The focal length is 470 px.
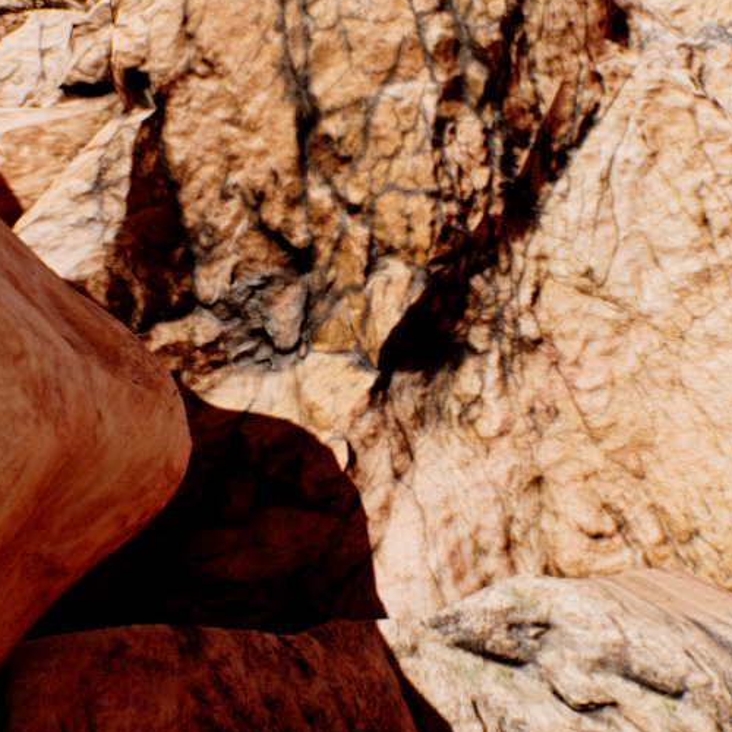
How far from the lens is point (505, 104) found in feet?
50.1

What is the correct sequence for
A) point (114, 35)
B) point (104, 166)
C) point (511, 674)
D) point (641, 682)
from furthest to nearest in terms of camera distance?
point (114, 35) > point (104, 166) > point (511, 674) > point (641, 682)

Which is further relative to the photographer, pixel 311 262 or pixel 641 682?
pixel 311 262

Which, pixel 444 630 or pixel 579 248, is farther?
pixel 579 248

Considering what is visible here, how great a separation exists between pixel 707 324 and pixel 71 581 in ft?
61.8

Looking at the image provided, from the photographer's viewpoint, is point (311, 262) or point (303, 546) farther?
point (311, 262)

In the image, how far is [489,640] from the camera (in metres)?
10.6

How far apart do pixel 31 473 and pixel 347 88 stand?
48.3 ft

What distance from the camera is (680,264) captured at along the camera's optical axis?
16666mm

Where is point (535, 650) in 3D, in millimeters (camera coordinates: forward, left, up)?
(10539, -3570, -6050)

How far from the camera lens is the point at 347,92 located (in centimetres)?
1429

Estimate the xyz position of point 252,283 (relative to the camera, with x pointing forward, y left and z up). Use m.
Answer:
(16.58, 4.13, 3.01)

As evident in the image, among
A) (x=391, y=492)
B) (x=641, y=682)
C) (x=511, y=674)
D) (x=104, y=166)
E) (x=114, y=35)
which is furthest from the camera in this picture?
(x=114, y=35)

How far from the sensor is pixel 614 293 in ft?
54.0

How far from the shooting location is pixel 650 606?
10.9 meters

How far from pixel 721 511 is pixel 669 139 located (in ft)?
41.4

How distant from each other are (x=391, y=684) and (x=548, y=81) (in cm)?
1791

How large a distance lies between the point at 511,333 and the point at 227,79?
1285 cm

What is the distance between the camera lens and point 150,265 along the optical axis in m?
15.5

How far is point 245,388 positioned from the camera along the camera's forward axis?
52.0 ft

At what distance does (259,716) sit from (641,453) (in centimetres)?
1304

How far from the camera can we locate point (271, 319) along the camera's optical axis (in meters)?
16.8

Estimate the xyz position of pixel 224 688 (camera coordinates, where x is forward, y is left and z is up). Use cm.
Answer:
(702, 209, -471)
